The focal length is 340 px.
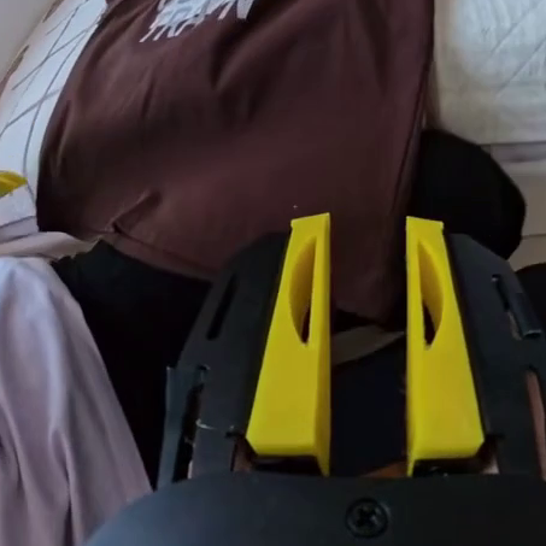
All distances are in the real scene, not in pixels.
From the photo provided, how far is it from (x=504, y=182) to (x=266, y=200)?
181 mm

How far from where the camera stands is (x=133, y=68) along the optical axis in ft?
1.105

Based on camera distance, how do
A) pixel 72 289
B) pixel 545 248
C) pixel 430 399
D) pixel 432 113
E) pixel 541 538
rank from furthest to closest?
pixel 545 248 → pixel 72 289 → pixel 432 113 → pixel 430 399 → pixel 541 538

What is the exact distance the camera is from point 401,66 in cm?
20.1

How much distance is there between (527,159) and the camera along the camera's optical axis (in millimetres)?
233

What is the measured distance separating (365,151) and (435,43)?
0.110m

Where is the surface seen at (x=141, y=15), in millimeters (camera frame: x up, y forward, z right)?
(337, 379, -204)

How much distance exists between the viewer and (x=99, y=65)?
382 mm

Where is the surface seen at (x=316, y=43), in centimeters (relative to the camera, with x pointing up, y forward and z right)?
(18.0, 23.4, 2.4)

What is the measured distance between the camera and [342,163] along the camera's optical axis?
0.222 metres

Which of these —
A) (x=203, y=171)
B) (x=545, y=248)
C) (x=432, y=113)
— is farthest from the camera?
(x=545, y=248)

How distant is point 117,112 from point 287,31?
0.654 ft

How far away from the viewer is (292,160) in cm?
24.0

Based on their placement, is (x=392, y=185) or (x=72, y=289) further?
(x=72, y=289)

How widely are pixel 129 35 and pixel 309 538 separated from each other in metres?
0.514

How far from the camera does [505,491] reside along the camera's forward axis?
0.129 feet

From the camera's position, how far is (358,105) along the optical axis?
0.714 feet

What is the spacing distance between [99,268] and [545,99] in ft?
1.412

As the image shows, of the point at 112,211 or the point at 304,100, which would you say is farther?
the point at 112,211

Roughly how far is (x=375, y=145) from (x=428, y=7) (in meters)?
0.128

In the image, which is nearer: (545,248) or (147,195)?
(147,195)

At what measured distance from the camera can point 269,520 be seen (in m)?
0.047

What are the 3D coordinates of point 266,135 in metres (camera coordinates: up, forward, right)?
(0.105, 0.254, -0.008)
